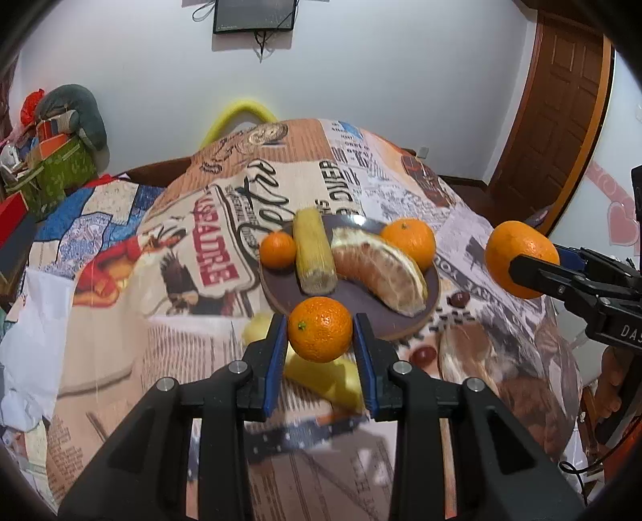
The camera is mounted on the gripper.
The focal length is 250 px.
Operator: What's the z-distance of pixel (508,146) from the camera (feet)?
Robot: It's roughly 5.0 ft from the lens.
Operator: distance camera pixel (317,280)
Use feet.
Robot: That's 0.8 ft.
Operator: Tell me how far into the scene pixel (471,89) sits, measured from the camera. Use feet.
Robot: Estimated at 4.2 ft.
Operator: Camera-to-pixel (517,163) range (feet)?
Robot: That's 5.0 ft.
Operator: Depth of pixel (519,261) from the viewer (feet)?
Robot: Depth: 0.4 ft.
